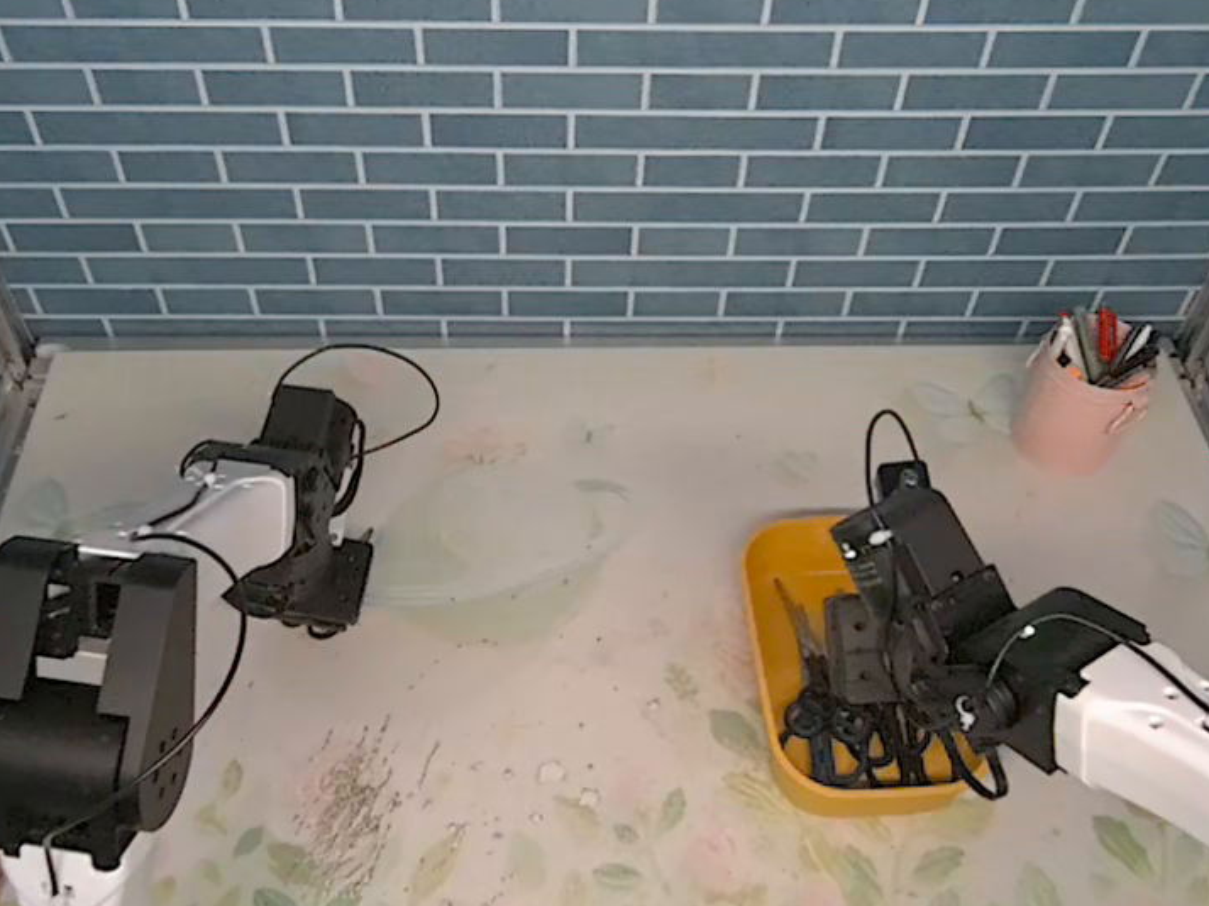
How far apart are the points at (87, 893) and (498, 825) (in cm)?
39.2
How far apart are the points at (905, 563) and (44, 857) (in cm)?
44.4
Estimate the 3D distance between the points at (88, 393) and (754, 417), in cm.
63.8
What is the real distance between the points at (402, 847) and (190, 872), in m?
0.15
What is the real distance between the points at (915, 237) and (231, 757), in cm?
76.3
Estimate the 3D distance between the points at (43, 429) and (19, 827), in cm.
67.5
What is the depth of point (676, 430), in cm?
117.1
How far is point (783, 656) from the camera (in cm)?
95.9
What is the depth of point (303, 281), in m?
1.22
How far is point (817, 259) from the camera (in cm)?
119.5
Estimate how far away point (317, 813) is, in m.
0.93
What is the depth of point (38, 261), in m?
1.20
